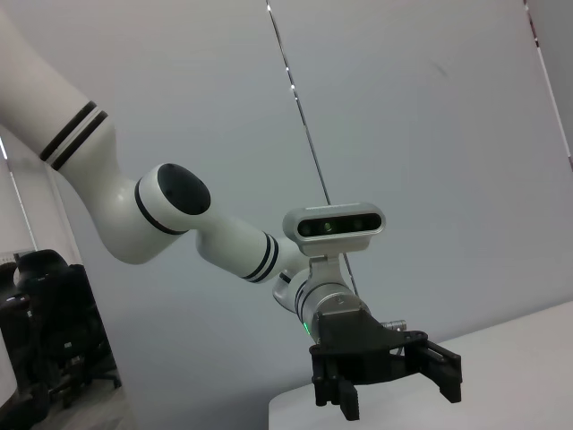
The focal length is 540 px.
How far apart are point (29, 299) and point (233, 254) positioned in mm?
2261

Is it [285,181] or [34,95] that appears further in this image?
[285,181]

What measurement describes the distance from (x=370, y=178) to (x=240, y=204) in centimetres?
22.2

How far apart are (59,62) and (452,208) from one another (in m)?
0.687

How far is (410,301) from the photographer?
0.919 m

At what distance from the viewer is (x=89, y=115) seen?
47.1 centimetres

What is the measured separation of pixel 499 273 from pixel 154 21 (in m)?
0.706

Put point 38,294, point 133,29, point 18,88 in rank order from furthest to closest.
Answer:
1. point 38,294
2. point 133,29
3. point 18,88

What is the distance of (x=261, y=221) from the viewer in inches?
35.84

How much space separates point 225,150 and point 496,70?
0.466 meters

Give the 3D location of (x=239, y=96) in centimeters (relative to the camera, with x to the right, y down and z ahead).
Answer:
(-8.8, -19.8, 89.5)

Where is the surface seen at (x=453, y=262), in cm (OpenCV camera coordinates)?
(27.2, 7.7, 91.9)

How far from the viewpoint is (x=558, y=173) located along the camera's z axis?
914mm

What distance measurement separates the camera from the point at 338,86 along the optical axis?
897mm

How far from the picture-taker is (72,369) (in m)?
2.681

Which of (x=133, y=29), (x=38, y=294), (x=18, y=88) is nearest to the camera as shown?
(x=18, y=88)

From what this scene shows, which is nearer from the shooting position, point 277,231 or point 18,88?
point 18,88

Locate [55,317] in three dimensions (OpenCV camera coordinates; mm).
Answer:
(-1122, 481, 2596)

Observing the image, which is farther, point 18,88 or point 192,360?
point 192,360

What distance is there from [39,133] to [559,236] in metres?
0.814

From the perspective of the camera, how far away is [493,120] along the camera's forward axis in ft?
2.972

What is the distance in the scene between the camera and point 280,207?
90.9 centimetres

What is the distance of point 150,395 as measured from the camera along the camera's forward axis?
91.9 cm
